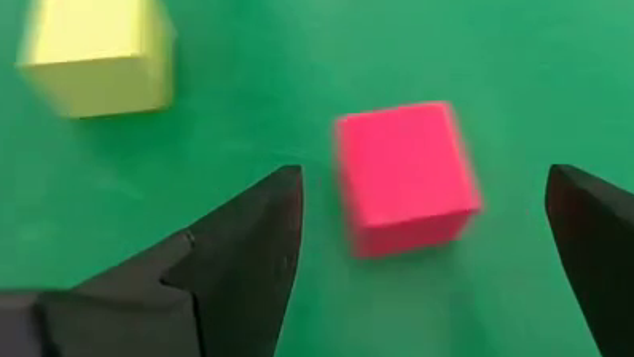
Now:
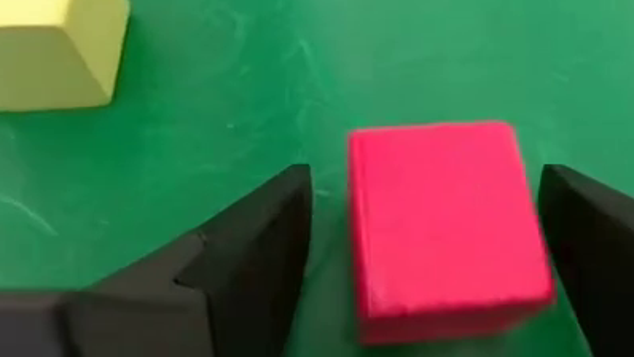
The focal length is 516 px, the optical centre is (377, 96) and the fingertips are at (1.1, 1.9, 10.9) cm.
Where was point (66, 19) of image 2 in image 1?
[136, 50]
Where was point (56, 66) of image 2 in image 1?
[131, 83]
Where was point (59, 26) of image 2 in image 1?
[132, 56]
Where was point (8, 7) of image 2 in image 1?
[97, 45]
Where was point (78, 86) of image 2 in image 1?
[145, 95]
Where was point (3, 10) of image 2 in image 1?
[94, 47]
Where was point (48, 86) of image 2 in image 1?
[123, 97]
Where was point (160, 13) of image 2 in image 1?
[191, 30]
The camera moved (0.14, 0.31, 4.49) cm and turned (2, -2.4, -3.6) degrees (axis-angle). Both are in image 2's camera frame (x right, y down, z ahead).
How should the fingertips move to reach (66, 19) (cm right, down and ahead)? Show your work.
Same point in image 1: (136, 50)
Lens distortion: small
Without the rotation = (136, 50) rotated by (-2, 2.4, 3.6) degrees = (165, 55)
Parallax in x = 165 - 66 = 99 px
Pixels from centre = 165 - 377 = -212 px
Depth = (focal length * move right - pixels from centre * move ahead) / parallax = (516 * 0.14 - (-212) * 4.49) / 99 = (72.24 - (-951.88)) / 99 = 1024.12 / 99 = 10.3 cm
Right of the camera = (x - centre x) * depth / focal length = (66 - 377) * 10.3 / 516 = -6.2 cm
Down from the camera = (y - centre y) * depth / focal length = (19 - 96) * 10.3 / 516 = -1.5 cm
From the fingertips = (right, down, depth) - fingertips = (-6.2, -1.5, 10.3) - (1.1, 1.9, 10.9) = (-7.3, -3.4, -0.6) cm
Between the fingers? no
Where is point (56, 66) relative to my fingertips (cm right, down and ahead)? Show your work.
Same point in image 1: (131, 83)
Lens distortion: small
Without the rotation = (131, 83) rotated by (-2, 2.4, 3.6) degrees = (158, 87)
Parallax in x = 158 - 56 = 102 px
Pixels from centre = 158 - 377 = -219 px
Depth = (focal length * move right - pixels from centre * move ahead) / parallax = (516 * 0.14 - (-219) * 4.49) / 102 = (72.24 - (-983.31)) / 102 = 1055.55 / 102 = 10.3 cm
Right of the camera = (x - centre x) * depth / focal length = (56 - 377) * 10.3 / 516 = -6.4 cm
Down from the camera = (y - centre y) * depth / focal length = (66 - 96) * 10.3 / 516 = -0.6 cm
From the fingertips = (right, down, depth) - fingertips = (-6.4, -0.6, 10.3) - (1.1, 1.9, 10.9) = (-7.5, -2.5, -0.6) cm
Between the fingers? no
